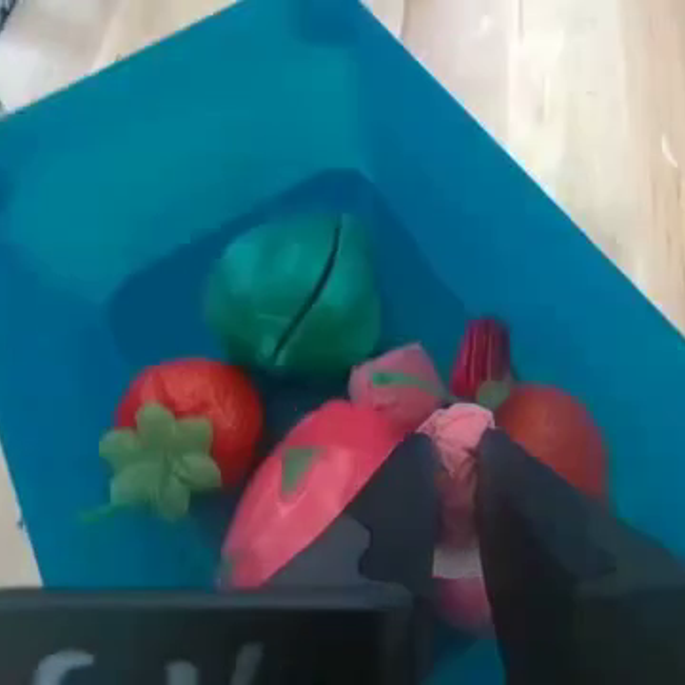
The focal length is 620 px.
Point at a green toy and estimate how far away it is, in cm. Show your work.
Position in the image: (292, 295)
Edge pixels: (206, 296), (377, 296)
Apparent span = 377 - 206 = 171 px
Actual span ≈ 4.8 cm
Depth = focal length · actual span / apparent span = 620 · 4.8 / 171 = 17.4 cm
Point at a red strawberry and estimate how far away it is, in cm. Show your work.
Position in the image: (177, 450)
Edge pixels: (162, 515), (200, 359)
Apparent span = √((200 - 162)² + (515 - 359)²) = 161 px
Actual span ≈ 4.1 cm
Depth = focal length · actual span / apparent span = 620 · 4.1 / 161 = 15.8 cm
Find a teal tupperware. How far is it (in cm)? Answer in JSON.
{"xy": [274, 115], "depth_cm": 20.4}
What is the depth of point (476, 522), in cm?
9.7
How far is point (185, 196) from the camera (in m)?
0.20
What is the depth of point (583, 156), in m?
0.22
